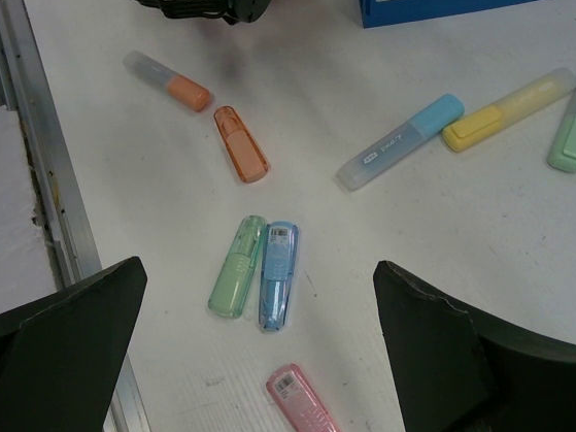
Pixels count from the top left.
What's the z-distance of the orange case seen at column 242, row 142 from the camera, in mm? 361 millimeters
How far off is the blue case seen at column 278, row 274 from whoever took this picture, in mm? 308 millimeters
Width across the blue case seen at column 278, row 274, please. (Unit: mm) 25 millimeters
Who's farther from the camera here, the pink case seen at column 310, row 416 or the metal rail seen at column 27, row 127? the metal rail
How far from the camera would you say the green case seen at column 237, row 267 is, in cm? 31.7 centimeters
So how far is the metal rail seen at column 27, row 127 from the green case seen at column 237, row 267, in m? 0.303 meters
